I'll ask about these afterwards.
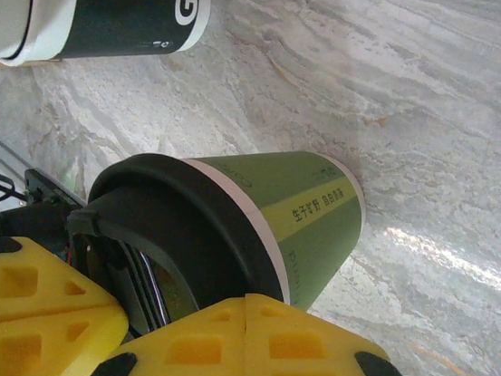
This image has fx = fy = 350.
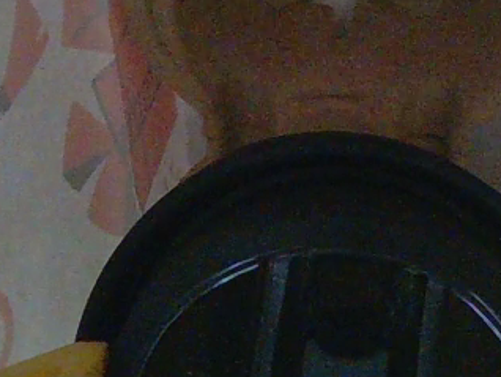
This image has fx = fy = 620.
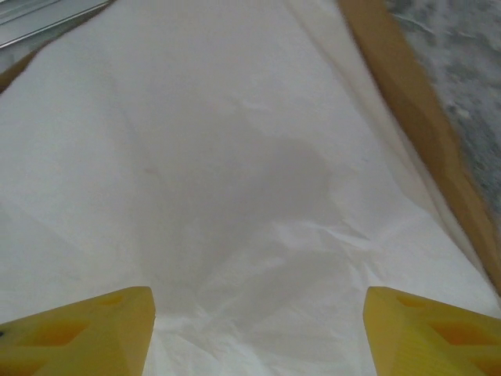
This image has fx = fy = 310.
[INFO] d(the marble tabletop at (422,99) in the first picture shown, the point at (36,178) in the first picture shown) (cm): 44.1
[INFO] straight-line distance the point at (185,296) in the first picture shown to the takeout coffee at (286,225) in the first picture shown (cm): 3.8
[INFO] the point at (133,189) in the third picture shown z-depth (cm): 11.8
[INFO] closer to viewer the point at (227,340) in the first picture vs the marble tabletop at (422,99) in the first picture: point at (227,340) in the first picture
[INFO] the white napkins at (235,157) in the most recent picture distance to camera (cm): 11.8
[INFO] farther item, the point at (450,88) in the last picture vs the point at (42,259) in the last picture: point at (450,88) in the last picture
